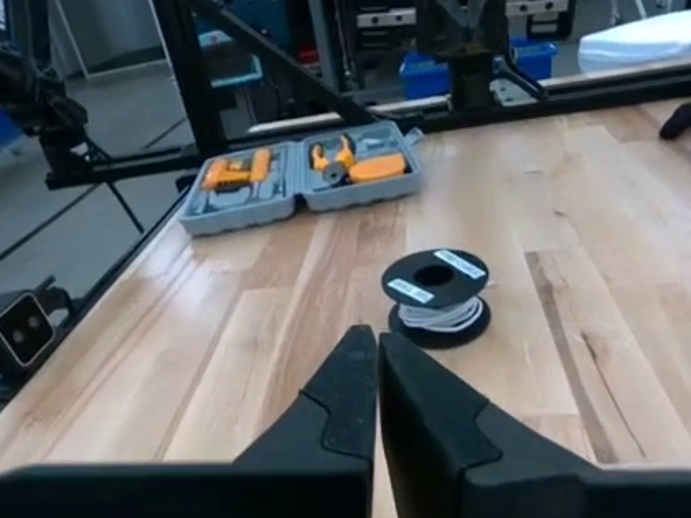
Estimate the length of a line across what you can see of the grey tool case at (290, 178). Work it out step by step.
True size ≈ 25.3 cm
Opposite edges: (186, 200), (414, 154)
Apparent size = √((414 - 186)² + (200 - 154)²) = 233 px
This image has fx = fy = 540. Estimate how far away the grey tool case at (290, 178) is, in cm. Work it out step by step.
Depth = focal length · true size / apparent size = 540 · 25.3 / 233 = 58.6 cm
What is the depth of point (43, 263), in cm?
251.7
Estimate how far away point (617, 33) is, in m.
1.60
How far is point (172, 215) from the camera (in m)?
0.62
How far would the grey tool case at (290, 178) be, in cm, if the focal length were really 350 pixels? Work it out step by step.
Depth = focal length · true size / apparent size = 350 · 25.3 / 233 = 38.0 cm
